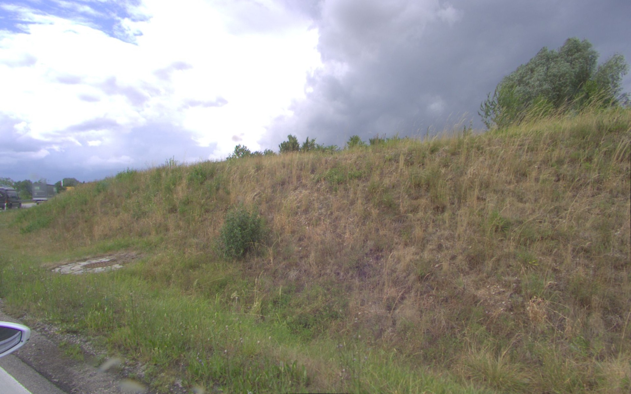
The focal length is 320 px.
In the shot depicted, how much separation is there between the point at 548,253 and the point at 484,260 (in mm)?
923

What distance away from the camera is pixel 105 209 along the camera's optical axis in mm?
14214

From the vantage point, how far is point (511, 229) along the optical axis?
566 centimetres

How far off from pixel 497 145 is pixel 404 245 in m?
4.00

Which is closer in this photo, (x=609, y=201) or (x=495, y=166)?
(x=609, y=201)

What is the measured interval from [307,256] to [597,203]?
527 cm

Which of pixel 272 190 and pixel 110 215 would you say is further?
pixel 110 215

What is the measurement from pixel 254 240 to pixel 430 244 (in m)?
3.88

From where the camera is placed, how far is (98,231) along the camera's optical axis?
38.9 feet

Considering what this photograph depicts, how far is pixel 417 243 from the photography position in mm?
6075

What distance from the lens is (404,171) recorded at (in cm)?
825

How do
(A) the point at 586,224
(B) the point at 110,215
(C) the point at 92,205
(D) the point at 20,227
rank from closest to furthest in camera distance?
1. (A) the point at 586,224
2. (B) the point at 110,215
3. (C) the point at 92,205
4. (D) the point at 20,227

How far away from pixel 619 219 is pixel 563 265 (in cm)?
129

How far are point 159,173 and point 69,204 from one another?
8.63 meters

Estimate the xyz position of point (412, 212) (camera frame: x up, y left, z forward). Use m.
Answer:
(-0.20, -2.07, 6.91)

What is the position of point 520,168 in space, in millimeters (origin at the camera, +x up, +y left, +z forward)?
(699, -4361, 6888)

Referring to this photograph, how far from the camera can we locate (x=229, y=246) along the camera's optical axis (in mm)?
7377

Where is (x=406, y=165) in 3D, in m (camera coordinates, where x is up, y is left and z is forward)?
(0.95, -2.38, 8.47)

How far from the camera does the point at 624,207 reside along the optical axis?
17.4ft

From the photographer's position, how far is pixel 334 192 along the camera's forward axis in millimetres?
8644

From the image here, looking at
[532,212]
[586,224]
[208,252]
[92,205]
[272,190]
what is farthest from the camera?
[92,205]

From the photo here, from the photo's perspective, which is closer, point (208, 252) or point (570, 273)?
point (570, 273)

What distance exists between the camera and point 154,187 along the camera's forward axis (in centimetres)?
1380
